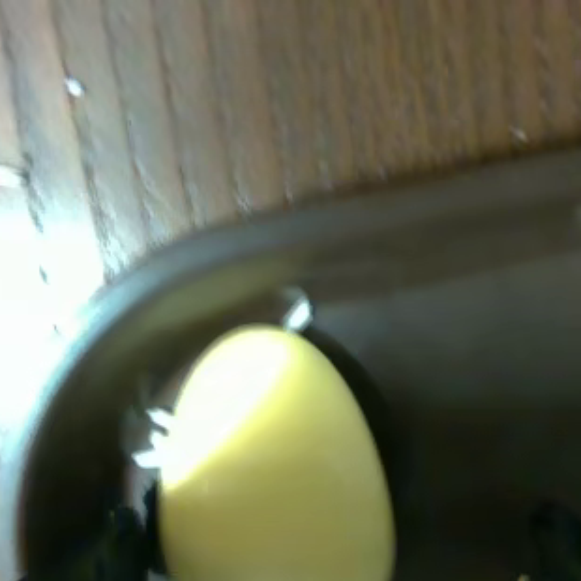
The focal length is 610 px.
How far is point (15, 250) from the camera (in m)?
0.093
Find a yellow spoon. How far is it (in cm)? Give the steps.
Pixel: (276, 497)
Edge pixels: (160, 500), (388, 500)
Apparent size = 388 - 160 = 228 px
True size ≈ 3.4 cm
Depth = focal length × true size / apparent size = 610 × 3.4 / 228 = 9.1 cm
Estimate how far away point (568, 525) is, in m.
0.084
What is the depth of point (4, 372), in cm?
9.7
